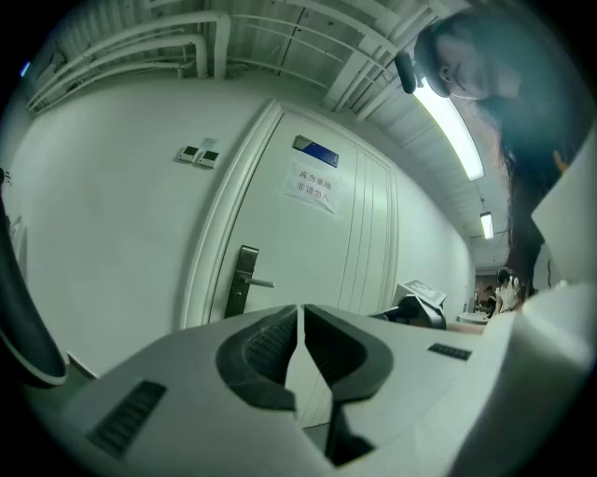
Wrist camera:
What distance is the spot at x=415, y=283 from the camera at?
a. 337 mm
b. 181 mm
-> b
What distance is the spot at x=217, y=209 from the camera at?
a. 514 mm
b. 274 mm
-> a
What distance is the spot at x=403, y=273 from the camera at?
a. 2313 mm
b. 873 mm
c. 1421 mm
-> b
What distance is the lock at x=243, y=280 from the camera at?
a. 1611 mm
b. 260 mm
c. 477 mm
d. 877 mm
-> c
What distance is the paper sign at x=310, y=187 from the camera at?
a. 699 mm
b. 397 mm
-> a
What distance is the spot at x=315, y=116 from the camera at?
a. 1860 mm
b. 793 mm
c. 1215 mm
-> b
